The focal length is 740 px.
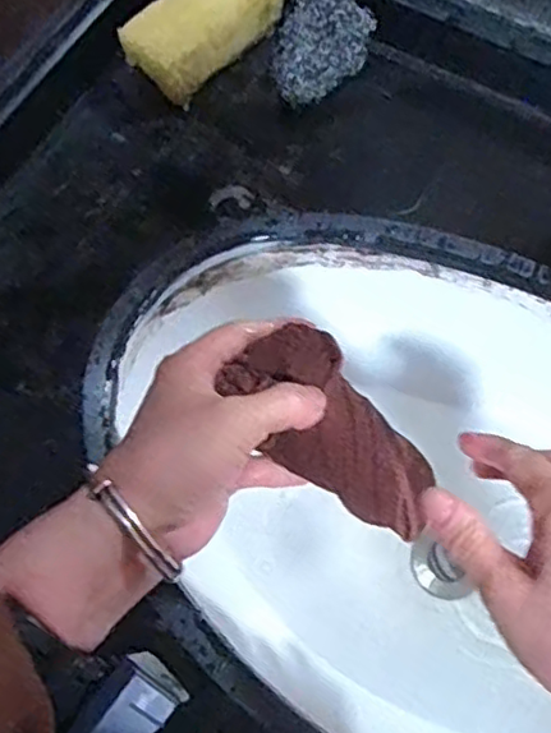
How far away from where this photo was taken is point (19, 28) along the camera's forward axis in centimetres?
48.7

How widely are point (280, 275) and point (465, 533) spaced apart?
28.0cm

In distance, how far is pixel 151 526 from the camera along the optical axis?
0.30 metres

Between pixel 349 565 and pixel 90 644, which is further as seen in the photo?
pixel 349 565

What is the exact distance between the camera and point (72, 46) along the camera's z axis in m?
0.52

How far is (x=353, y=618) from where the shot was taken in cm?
54.8

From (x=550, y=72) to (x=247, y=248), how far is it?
233mm

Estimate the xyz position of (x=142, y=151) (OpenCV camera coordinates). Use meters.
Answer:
(-0.094, -0.153, 0.539)

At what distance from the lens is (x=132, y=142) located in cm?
54.0

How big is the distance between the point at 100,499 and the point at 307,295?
2.138 ft

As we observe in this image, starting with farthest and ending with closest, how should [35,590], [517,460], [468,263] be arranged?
[468,263] → [517,460] → [35,590]

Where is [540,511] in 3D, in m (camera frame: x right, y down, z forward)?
(0.108, 0.060, 0.298)

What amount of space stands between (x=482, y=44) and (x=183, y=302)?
0.27 m

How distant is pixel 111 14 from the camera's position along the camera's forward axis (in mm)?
534

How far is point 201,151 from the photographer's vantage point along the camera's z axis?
53.7cm

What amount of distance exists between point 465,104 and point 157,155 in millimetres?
219

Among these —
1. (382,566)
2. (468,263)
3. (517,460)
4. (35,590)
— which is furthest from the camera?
(382,566)

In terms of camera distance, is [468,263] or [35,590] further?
[468,263]

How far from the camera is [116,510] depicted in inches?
11.64

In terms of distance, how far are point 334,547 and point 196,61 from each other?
0.37m

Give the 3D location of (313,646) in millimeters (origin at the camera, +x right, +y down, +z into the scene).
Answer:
(28, 203, 534)

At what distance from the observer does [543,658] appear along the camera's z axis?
275 millimetres

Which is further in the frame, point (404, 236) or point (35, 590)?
point (404, 236)
